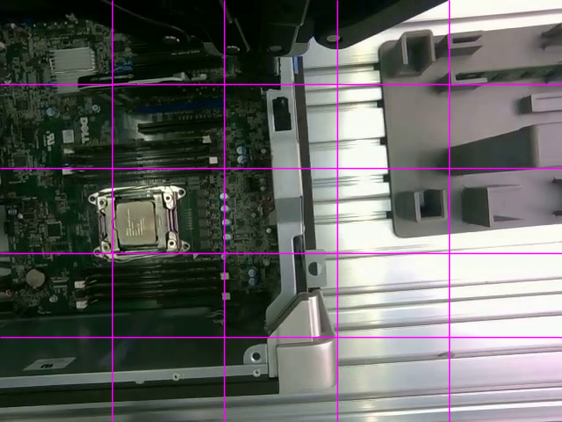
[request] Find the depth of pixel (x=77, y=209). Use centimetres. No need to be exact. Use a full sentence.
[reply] The camera sees pixel (x=77, y=209) at a depth of 36 centimeters.
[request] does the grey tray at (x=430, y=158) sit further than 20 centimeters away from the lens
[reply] Yes
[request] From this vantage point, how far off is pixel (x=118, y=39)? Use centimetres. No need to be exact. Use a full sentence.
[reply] From the look of it, pixel (x=118, y=39) is 35 centimeters from the camera.
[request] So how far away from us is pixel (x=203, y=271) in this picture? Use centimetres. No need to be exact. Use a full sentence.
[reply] From the look of it, pixel (x=203, y=271) is 36 centimeters from the camera.
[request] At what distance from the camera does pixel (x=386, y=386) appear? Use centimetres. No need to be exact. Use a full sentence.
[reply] Pixel (x=386, y=386) sits 38 centimeters from the camera.
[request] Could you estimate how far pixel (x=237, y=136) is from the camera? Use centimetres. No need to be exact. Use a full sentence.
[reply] Pixel (x=237, y=136) sits 35 centimeters from the camera.
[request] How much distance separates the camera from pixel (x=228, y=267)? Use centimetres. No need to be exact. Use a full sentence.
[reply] Looking through the camera, pixel (x=228, y=267) is about 36 centimeters away.
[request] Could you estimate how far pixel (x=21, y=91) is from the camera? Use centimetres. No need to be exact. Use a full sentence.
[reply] The camera is separated from pixel (x=21, y=91) by 36 centimeters.
